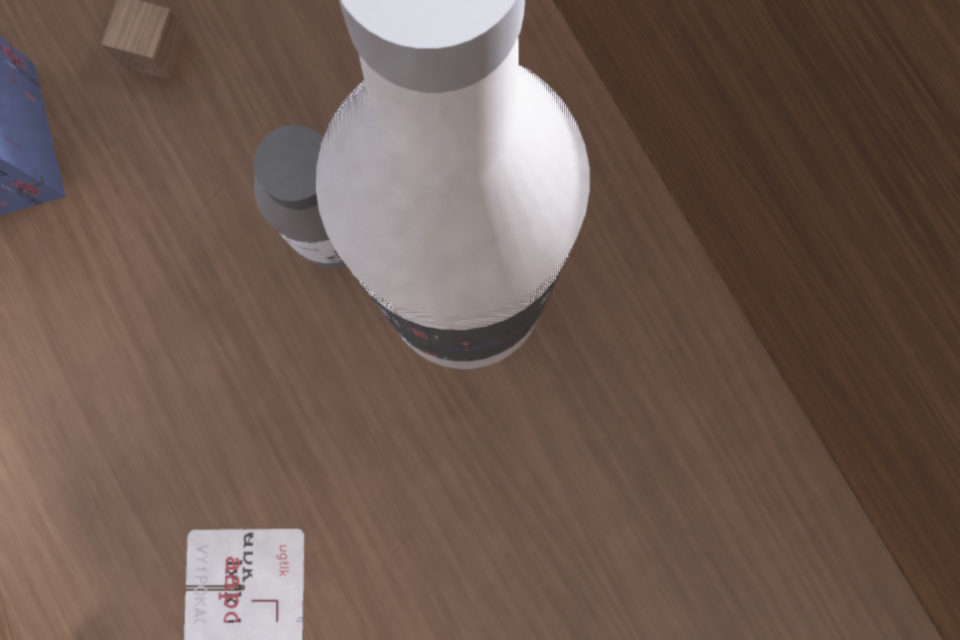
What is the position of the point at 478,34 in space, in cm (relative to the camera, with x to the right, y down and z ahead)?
(0.0, -4.2, 13.2)

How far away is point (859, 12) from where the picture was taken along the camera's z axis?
1.042 ft

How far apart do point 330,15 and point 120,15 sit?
9.9cm

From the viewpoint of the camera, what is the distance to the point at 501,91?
16.3cm

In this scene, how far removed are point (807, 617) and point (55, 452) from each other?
1.178 ft

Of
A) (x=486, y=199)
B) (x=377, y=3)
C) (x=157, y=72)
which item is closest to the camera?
(x=377, y=3)

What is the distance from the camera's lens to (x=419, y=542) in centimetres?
41.6

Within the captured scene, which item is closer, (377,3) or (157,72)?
(377,3)

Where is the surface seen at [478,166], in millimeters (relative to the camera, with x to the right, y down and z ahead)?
(0, -33, 191)

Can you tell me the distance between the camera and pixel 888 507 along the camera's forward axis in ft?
1.738

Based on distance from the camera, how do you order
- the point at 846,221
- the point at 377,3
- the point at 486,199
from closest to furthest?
1. the point at 377,3
2. the point at 486,199
3. the point at 846,221

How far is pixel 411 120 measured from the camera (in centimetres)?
16.4

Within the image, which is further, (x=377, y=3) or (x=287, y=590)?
(x=287, y=590)

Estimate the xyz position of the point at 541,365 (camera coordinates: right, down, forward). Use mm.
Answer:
(29, 22, 427)

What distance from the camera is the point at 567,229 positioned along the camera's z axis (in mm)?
239

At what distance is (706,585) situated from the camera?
0.413 meters

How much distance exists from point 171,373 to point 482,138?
11.68 inches

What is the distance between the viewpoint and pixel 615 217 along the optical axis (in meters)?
0.437

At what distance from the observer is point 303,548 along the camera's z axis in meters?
0.415

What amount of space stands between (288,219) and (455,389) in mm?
119

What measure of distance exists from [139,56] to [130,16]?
1.9 centimetres

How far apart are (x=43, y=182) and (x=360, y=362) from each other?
0.169 meters
